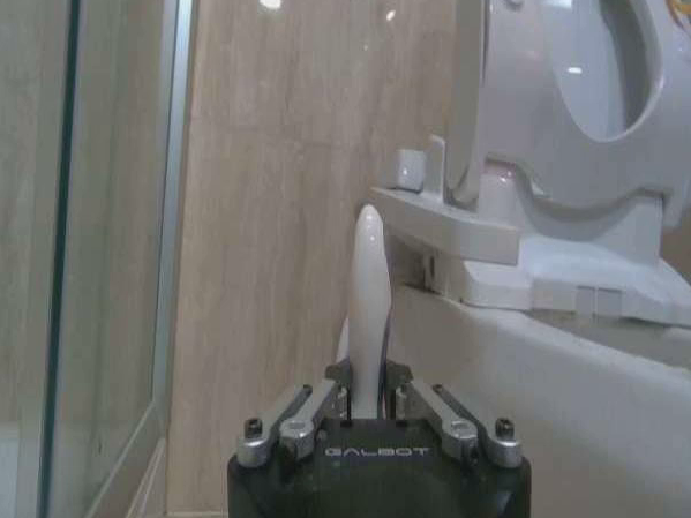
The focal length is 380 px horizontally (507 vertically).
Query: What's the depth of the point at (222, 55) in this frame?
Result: about 79.8cm
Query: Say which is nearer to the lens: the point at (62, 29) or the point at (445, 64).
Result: the point at (62, 29)
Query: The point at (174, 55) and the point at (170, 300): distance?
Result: about 38.0cm
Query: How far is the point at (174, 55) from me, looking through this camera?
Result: about 77.7cm
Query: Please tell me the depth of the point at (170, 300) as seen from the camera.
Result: about 77.3cm
